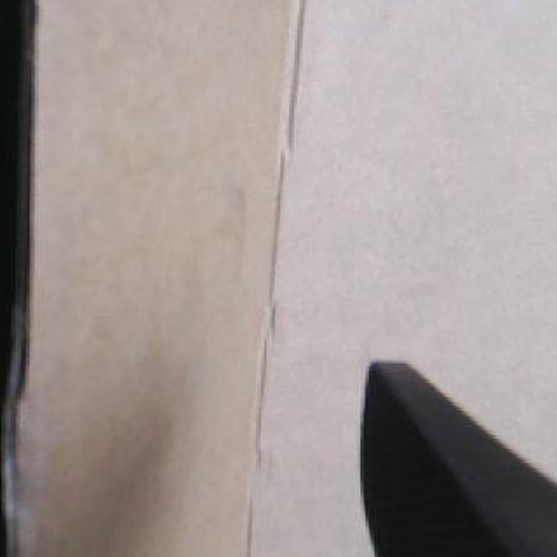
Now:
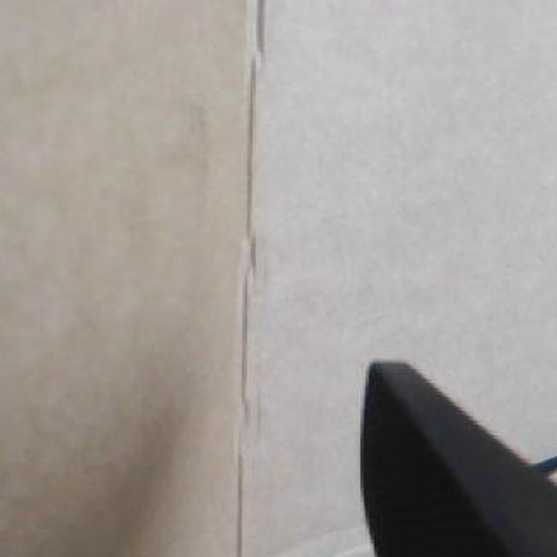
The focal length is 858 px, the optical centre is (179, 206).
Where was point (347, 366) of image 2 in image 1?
[346, 425]
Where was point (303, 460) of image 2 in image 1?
[305, 509]
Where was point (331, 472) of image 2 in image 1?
[328, 523]
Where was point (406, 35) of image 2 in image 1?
[407, 140]
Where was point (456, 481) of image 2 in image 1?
on the gripper
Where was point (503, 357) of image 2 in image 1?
hidden
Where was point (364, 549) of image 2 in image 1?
out of view
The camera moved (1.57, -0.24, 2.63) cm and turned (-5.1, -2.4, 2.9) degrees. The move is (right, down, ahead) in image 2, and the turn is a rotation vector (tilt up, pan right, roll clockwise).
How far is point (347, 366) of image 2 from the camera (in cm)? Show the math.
Match in image 1: (346, 425)
Lens distortion: small
With the camera's turn undone = (346, 425) rotated by (5.1, 2.4, -2.9) degrees = (389, 337)
Parallax in x = 389 − 347 = 42 px
Pixels from centre = 389 − 179 = 210 px
Depth = (focal length × move right − pixels from centre × move ahead) / parallax = (858 × 1.57 − 210 × 2.63) / 42 = (1347.06 − 552.3) / 42 = 794.76 / 42 = 18.9 cm
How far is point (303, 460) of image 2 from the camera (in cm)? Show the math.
Match in image 1: (305, 509)
Lens distortion: small
With the camera's turn undone = (305, 509) rotated by (5.1, 2.4, -2.9) degrees = (351, 420)
Parallax in x = 351 − 303 = 48 px
Pixels from centre = 351 − 179 = 172 px
Depth = (focal length × move right − pixels from centre × move ahead) / parallax = (858 × 1.57 − 172 × 2.63) / 48 = (1347.06 − 452.36) / 48 = 894.7 / 48 = 18.6 cm
